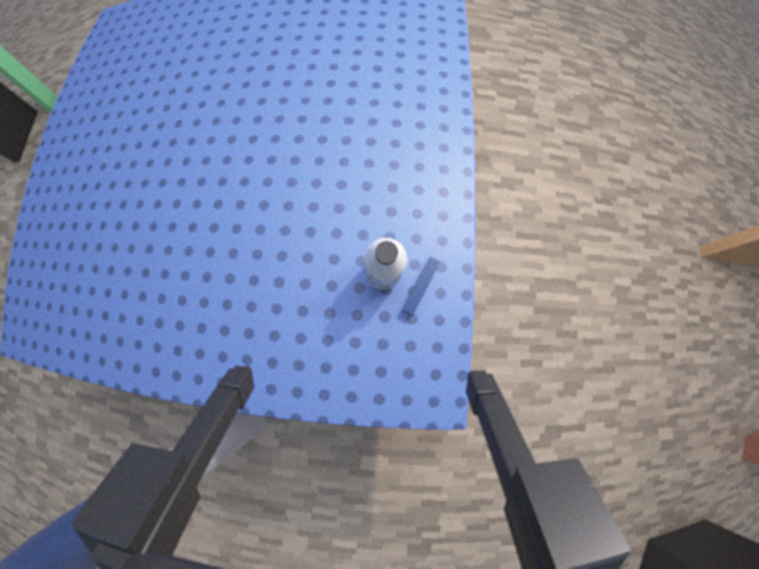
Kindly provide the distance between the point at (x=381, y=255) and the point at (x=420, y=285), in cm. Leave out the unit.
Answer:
13.8
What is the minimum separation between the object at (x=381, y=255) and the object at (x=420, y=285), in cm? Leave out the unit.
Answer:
2.7
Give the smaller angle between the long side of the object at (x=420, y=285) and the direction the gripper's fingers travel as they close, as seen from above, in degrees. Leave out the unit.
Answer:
63
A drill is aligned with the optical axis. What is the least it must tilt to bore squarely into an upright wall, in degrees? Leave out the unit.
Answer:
82
